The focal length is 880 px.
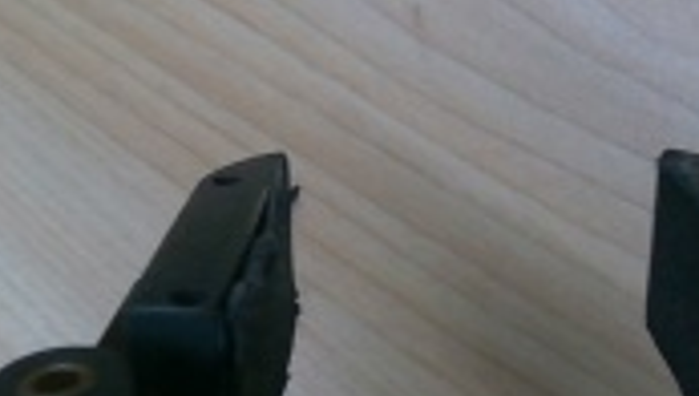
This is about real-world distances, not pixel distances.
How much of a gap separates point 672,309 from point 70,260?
99mm

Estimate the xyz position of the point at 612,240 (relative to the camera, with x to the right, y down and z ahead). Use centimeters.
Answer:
(4.3, 0.7, 14.0)

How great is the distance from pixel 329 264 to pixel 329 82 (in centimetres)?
3.1

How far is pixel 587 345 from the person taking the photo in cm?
13.8

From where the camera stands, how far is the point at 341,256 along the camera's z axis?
145 millimetres

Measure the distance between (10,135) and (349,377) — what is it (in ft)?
0.236

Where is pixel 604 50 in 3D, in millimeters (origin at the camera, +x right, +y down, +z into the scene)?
(43, -25, 144)

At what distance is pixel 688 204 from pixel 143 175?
0.094 m

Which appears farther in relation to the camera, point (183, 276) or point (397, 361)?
point (397, 361)

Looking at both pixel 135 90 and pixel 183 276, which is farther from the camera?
pixel 135 90

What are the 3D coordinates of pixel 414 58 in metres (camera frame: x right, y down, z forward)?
(0.011, -0.024, 0.148)

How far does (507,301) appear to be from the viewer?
0.141 m

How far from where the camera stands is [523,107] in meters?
0.145

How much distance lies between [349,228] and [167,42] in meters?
0.046

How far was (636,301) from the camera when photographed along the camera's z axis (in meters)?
0.139

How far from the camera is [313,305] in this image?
14.5 centimetres

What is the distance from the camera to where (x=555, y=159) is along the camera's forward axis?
5.63 inches

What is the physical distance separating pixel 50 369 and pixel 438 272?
0.081m

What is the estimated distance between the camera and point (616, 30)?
0.475 ft

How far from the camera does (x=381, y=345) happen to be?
0.466 feet
